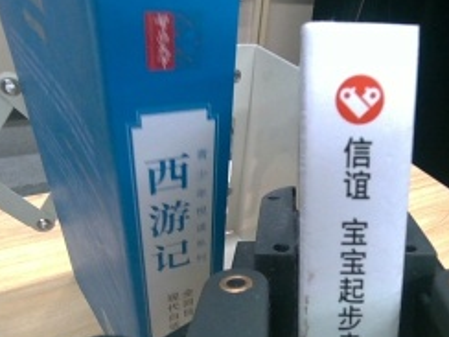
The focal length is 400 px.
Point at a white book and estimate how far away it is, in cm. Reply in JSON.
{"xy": [359, 56], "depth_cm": 6.2}
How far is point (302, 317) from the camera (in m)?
0.074
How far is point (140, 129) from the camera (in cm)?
8.9
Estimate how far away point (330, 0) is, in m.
1.290
